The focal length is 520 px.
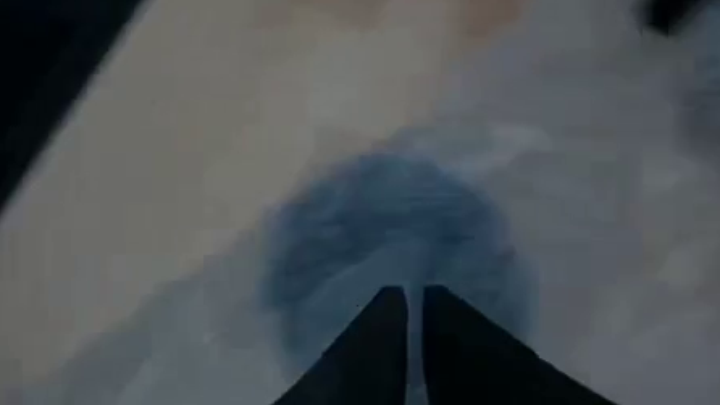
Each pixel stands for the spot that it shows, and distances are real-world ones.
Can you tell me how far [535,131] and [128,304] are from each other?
0.231 m

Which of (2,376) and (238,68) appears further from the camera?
(238,68)

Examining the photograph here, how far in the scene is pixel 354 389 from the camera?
6.1cm

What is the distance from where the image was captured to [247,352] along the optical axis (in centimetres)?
24.3

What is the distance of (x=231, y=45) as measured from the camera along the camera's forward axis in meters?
0.287

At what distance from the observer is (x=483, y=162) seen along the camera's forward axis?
289 mm

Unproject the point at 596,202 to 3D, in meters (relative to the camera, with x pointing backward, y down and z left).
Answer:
(-0.294, 0.000, -0.133)

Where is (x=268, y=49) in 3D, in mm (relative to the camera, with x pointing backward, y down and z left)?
(-289, -84, 50)

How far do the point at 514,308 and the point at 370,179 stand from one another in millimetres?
101

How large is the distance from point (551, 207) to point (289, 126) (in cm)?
14.9

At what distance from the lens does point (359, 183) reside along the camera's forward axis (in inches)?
10.85

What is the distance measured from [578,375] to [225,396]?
0.176 m

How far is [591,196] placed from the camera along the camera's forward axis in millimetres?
294

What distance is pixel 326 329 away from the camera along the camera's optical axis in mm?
252

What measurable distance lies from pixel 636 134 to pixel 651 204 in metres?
0.042

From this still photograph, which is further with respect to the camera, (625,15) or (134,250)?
(625,15)

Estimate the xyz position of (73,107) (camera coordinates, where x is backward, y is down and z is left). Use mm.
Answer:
(-263, -48, 143)

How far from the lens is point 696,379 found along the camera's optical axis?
27.6 cm

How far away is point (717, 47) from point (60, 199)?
38.8 centimetres

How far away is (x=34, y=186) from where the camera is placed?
0.248 m
